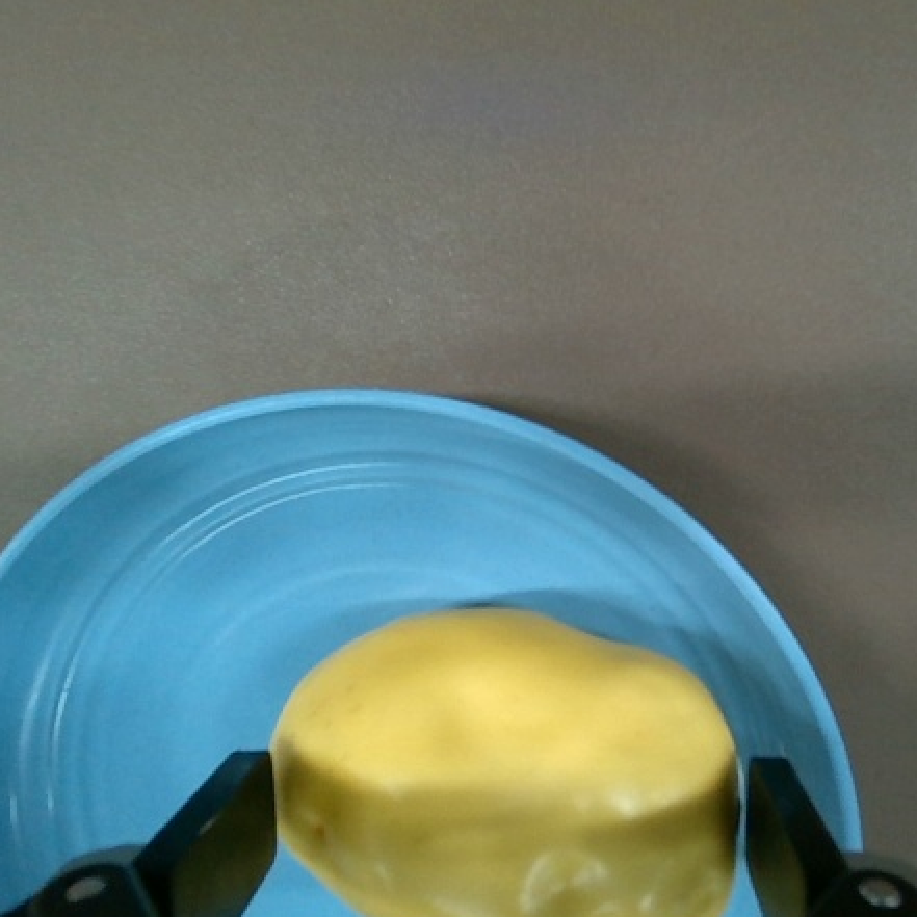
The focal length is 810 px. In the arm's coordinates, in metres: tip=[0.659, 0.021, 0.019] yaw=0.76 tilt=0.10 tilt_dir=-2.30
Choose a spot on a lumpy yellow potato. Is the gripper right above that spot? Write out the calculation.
Lumpy yellow potato: pixel (508, 780)
Spot straight below the gripper: (517, 774)
Offset right in the picture ≈ 0.003 m
Offset up in the picture ≈ 0.013 m
Picture right, in the arm's axes = (cos(yaw), sin(yaw)) = (cos(0.76), sin(0.76)) = (0.725, 0.689)
Picture up, in the arm's axes = (-sin(yaw), cos(yaw)) = (-0.689, 0.725)
Move = offset right × picture right + offset up × picture up = 0.003 × (0.725, 0.689) + 0.013 × (-0.689, 0.725) = (-0.007, 0.011) m
Goal = tip + move = (0.659, 0.021) + (-0.007, 0.011) = (0.652, 0.032) m
Length of the move = √((-0.007)² + 0.011²) = 0.013 m
Lined up (within 0.02 m)? 0.013 < 0.02, so yes
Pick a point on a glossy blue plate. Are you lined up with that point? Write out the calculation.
Glossy blue plate: pixel (134, 643)
Spot straight below the gripper: (517, 774)
Offset right in the picture ≈ -0.086 m
Offset up in the picture ≈ 0.025 m
Picture right, in the arm's axes = (cos(yaw), sin(yaw)) = (cos(0.76), sin(0.76)) = (0.725, 0.689)
Picture up, in the arm's axes = (-sin(yaw), cos(yaw)) = (-0.689, 0.725)
Move = offset right × picture right + offset up × picture up = -0.086 × (0.725, 0.689) + 0.025 × (-0.689, 0.725) = (-0.080, -0.041) m
Goal = tip + move = (0.659, 0.021) + (-0.080, -0.041) = (0.579, -0.020) m
Length of the move = √((-0.080)² + (-0.041)²) = 0.090 m
Lined up (within 0.02 m)? 0.090 ≥ 0.02, so no
